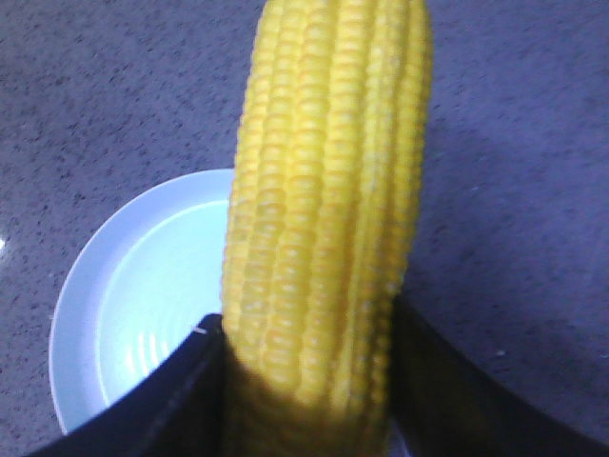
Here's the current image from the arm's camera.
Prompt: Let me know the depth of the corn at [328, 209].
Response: 9.3cm.

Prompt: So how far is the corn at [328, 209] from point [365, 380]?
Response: 3.6cm.

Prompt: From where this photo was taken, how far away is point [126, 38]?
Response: 33.8cm.

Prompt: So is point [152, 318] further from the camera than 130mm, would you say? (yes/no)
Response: Yes.

